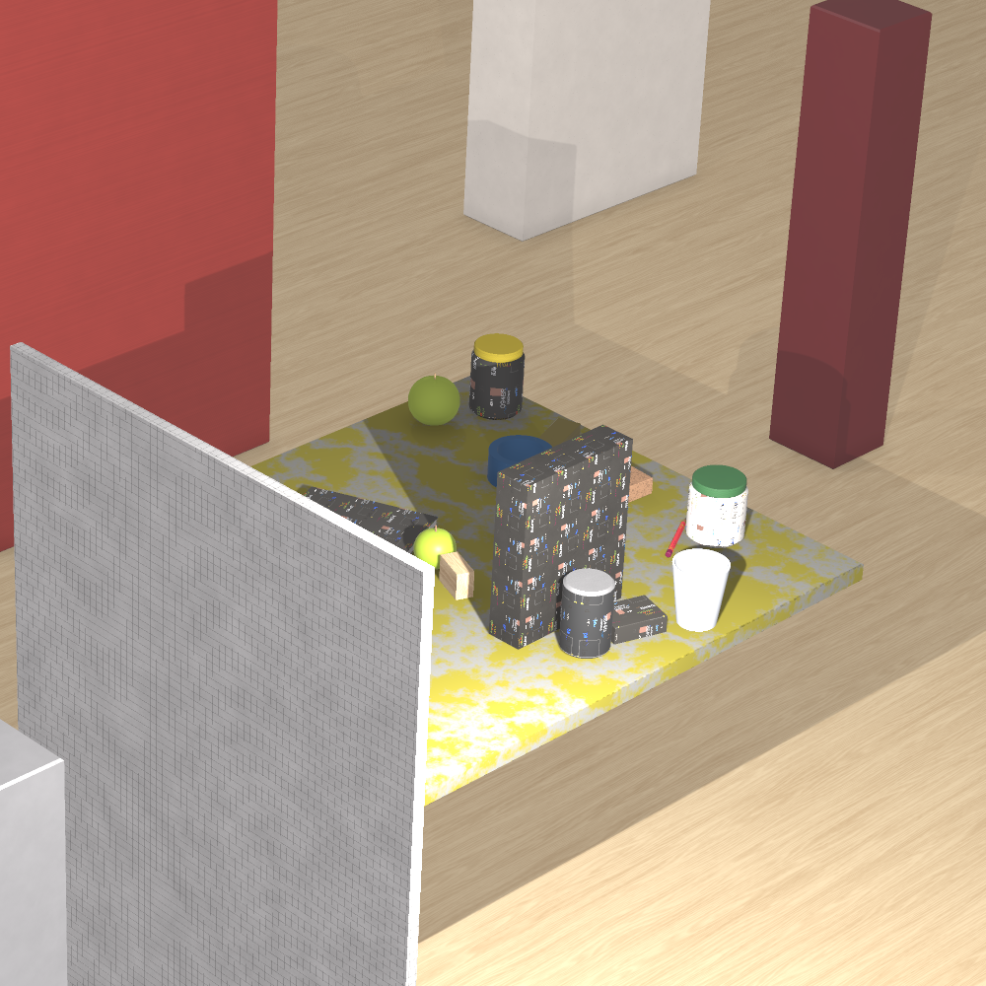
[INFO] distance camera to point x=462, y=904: 5.80 m
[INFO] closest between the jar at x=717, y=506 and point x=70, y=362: the jar at x=717, y=506
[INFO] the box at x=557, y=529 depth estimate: 4.99 m
